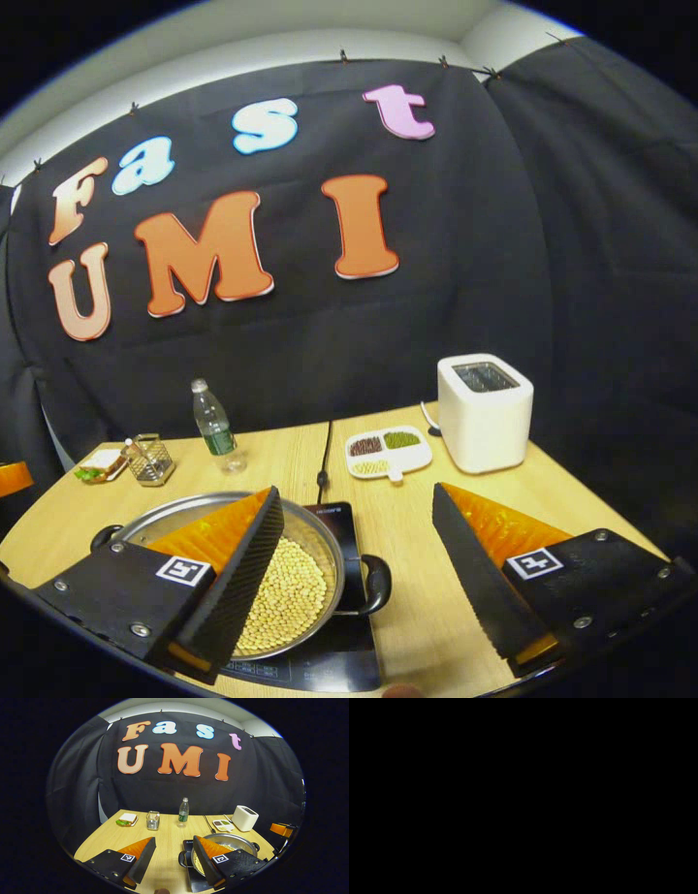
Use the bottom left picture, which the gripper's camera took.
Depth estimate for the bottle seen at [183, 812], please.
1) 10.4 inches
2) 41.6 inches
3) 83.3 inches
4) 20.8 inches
4)
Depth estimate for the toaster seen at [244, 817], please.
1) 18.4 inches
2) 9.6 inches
1)
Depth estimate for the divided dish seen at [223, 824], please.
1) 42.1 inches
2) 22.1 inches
2)
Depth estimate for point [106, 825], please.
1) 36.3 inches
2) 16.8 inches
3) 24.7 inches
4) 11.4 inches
2)
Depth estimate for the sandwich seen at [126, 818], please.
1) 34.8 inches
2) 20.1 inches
2)
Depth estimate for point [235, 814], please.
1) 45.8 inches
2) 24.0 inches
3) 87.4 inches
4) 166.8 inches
2)
